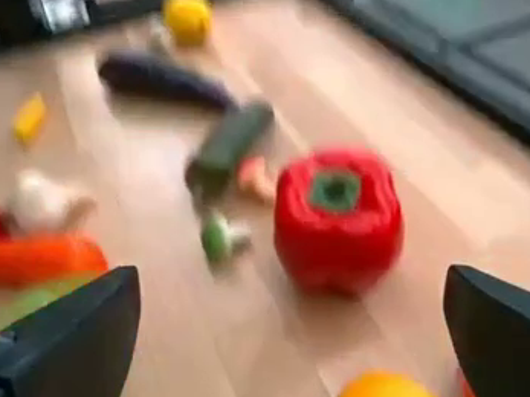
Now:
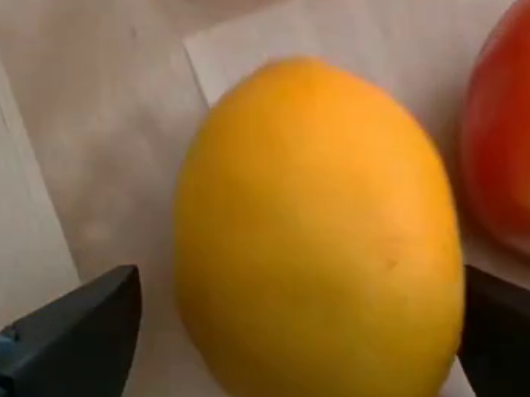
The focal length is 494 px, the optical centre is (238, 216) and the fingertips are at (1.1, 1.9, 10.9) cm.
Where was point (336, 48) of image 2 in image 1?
[393, 365]
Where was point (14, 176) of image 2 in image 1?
out of view
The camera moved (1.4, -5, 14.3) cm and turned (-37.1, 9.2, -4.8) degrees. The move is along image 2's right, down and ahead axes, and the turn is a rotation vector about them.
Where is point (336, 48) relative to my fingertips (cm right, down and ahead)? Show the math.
Match in image 1: (393, 365)
Lens distortion: small
Without the rotation = (393, 365) rotated by (37.1, -9.2, 4.8) degrees = (310, 43)
Parallax in x = 310 - 336 = -26 px
Pixels from centre = 310 - 238 = 72 px
Depth = (focal length × move right - pixels from centre × move ahead) / parallax = (494 × 1.4 - 72 × 14.3) / (-26) = (691.6 - 1029.6) / (-26) = -338 / (-26) = 13.0 cm
Right of the camera = (x - centre x) × depth / focal length = (336 - 238) × 13.0 / 494 = 2.6 cm
Down from the camera = (y - centre y) × depth / focal length = (48 - 216) × 13.0 / 494 = -4.4 cm
From the fingertips = (right, down, depth) - fingertips = (2.6, -4.4, 13.0) - (1.1, 1.9, 10.9) = (1.5, -6.3, 2.1) cm
Between the fingers? no
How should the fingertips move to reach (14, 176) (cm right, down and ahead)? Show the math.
Match in image 1: out of view, so can't triangulate
Depth by eye ≈ 12.7 cm
Right of the camera = (x - centre x) × depth / focal length = (14 - 238) × 12.7 / 494 = -5.8 cm
Down from the camera = (y - centre y) × depth / focal length = (176 - 216) × 12.7 / 494 = -1.0 cm
From the fingertips = (right, down, depth) - fingertips = (-5.8, -1.0, 12.7) - (1.1, 1.9, 10.9) = (-6.9, -2.9, 1.8) cm
Between the fingers? no
